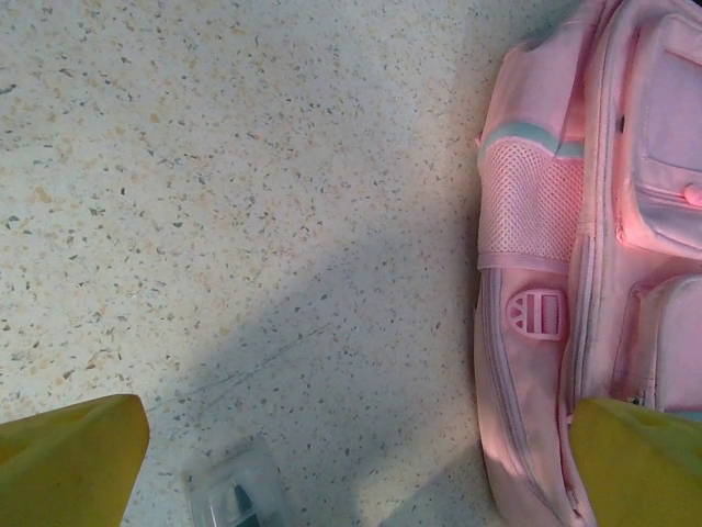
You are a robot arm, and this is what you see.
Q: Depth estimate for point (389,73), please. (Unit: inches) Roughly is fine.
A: The depth is 11 inches.
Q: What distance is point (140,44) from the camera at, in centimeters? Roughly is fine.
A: Somewhere near 21 centimeters.
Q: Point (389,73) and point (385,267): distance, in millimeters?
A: 131 millimeters or so.
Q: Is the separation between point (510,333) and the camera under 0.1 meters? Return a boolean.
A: false
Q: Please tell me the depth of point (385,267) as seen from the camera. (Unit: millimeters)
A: Point (385,267) sits about 281 millimeters away.
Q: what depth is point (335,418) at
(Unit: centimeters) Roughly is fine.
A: It's about 26 centimeters away.
